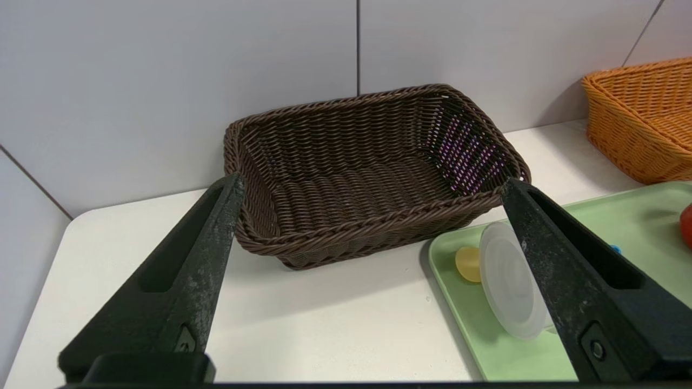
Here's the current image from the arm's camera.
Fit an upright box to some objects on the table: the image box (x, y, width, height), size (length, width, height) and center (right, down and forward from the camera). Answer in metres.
dark brown wicker basket: [224, 84, 306, 185], [0.292, 0.195, 0.107], [0.026, -0.009, 0.407] m

